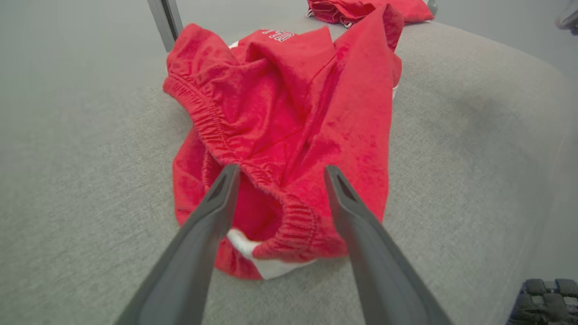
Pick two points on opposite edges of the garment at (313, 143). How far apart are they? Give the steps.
Physical span ≈ 16.0 cm
Edges: (175, 156), (388, 136)
Apparent span = √((388 - 175)² + (156 - 136)²) = 214 px
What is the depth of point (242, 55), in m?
0.22
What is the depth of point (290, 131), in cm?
18.4
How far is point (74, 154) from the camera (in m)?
0.18
